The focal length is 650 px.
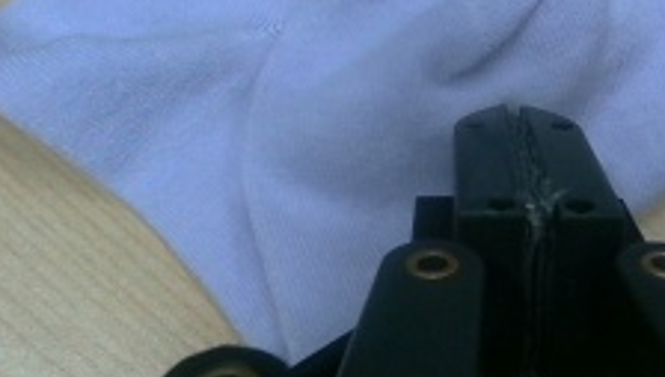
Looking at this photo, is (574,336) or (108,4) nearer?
(574,336)

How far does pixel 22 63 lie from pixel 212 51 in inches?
1.32

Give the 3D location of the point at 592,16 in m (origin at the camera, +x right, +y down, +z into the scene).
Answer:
(0.038, -0.025, 0.087)

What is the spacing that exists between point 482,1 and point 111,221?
73mm

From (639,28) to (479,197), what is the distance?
4.1cm

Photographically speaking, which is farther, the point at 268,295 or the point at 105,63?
the point at 105,63

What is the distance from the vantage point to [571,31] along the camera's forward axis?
0.288 ft

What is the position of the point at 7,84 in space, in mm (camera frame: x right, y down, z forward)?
(-56, -19, 123)

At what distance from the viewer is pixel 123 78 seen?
12.2 centimetres

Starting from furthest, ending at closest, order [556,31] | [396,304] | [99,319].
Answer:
[99,319] → [556,31] → [396,304]

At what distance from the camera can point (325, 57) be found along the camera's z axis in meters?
0.097

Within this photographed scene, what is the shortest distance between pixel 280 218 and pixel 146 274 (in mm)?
32

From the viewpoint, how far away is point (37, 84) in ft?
0.401

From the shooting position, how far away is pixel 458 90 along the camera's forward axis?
3.62 inches

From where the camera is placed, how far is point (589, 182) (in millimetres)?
74

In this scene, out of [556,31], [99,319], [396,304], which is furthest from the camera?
[99,319]

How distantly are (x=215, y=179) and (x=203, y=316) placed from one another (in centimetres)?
2.2

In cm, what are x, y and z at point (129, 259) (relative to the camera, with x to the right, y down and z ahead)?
(-3.3, 1.1, 11.6)

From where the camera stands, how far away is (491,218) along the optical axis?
0.235ft

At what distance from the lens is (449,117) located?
92 mm

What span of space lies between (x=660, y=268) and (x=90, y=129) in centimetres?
9.7

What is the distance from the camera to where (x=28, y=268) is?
0.117m
